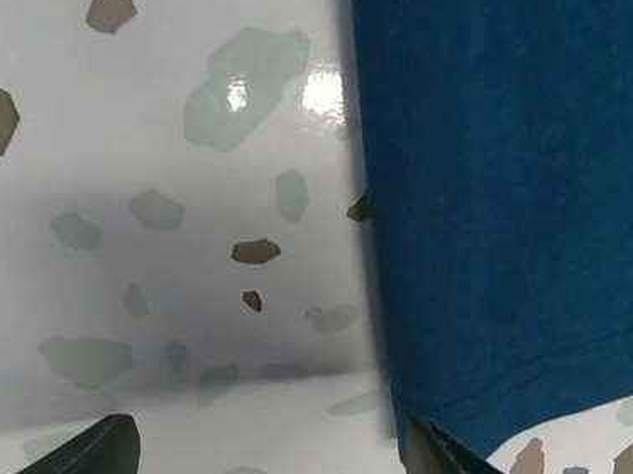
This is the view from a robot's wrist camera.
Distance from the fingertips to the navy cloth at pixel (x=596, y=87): 10.1 cm.
